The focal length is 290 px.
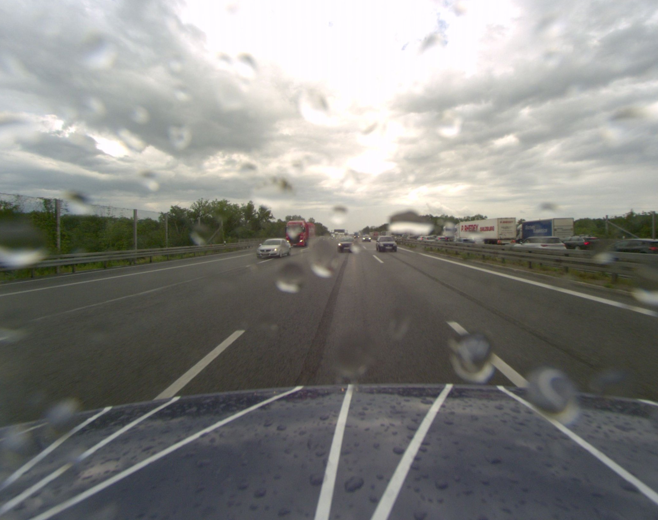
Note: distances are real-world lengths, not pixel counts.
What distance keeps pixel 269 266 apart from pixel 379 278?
7936mm

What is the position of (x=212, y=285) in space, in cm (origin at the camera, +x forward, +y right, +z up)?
(1078, -407, -88)

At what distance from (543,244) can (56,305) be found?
24633 millimetres

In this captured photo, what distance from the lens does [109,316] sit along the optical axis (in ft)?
23.2

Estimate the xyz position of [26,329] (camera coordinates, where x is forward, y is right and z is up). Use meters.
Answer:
(6.09, -5.65, -1.28)

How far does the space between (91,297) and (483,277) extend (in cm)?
1283

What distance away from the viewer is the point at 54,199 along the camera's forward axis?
59.2ft

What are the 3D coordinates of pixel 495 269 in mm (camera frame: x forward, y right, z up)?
(11922, 7141, -416)

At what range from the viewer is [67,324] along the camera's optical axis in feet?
21.3

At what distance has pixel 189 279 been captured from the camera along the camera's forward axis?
12443 millimetres

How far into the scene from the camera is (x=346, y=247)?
26.2m

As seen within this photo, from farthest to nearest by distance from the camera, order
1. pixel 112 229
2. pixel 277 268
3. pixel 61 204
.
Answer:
1. pixel 112 229
2. pixel 61 204
3. pixel 277 268

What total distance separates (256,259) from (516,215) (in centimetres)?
3429

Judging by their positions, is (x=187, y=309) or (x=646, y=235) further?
(x=646, y=235)

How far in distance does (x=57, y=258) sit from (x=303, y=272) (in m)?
13.1

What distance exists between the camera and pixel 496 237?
3778cm

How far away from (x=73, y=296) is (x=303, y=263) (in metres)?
10.1

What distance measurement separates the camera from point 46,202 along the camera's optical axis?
1743 centimetres

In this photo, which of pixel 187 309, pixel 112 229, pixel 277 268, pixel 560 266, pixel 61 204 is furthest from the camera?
pixel 112 229

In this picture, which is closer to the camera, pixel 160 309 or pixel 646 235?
pixel 160 309

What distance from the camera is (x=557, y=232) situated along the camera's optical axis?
106 feet

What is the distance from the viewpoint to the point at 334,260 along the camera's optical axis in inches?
759

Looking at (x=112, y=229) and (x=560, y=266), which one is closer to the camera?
(x=560, y=266)
